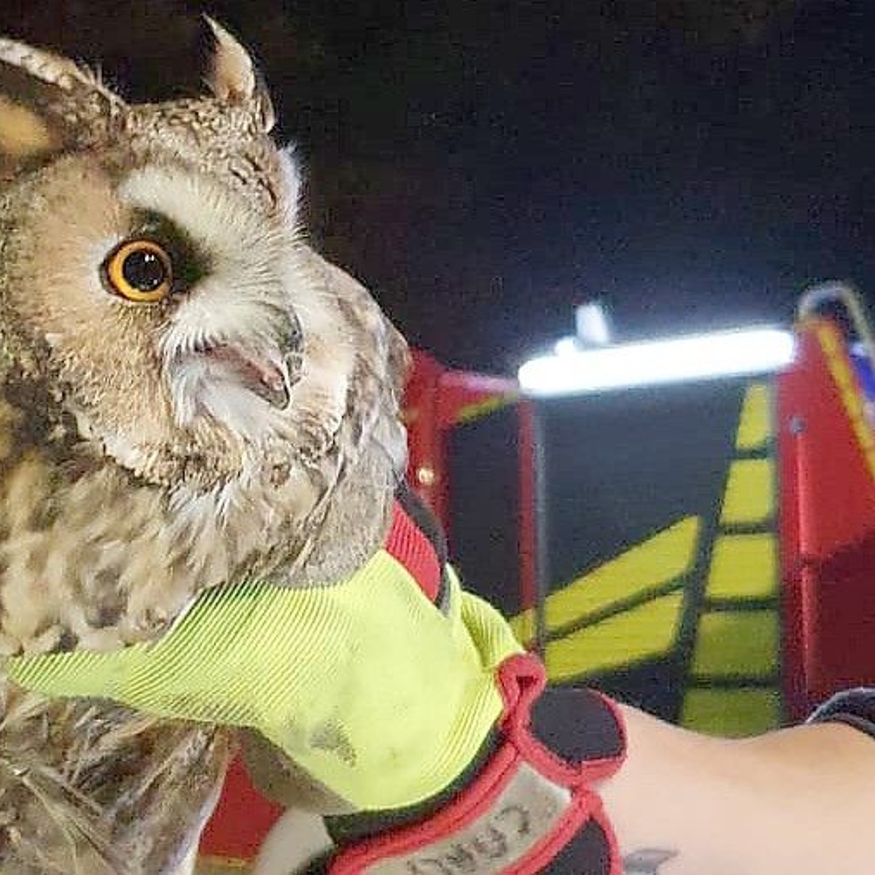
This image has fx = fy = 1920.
Find the depth of the yellow-green glove at pixel <320, 679>. Measure in inches. Number only. 19.4
